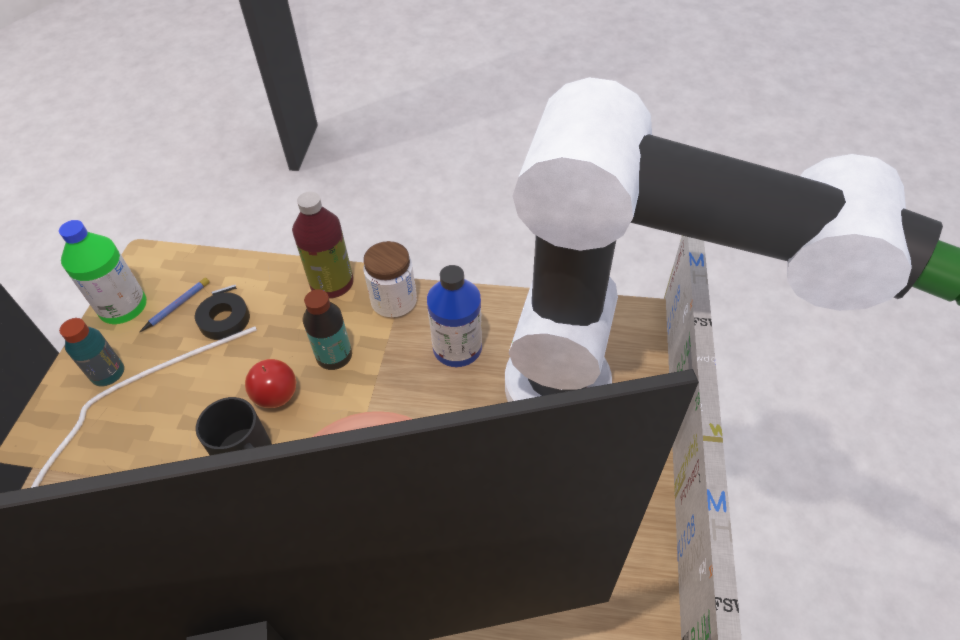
From the lens, the surface at (159, 314) is about 40.2 inches away.
Comparing the surface at (53, 281) and the jar seen at (390, 279), the smaller distance from the camera belongs to the jar seen at (390, 279).
The camera depth at the bottle seen at (455, 318) is 34.8 inches.
The depth of the surface at (199, 422) is 32.9 inches.
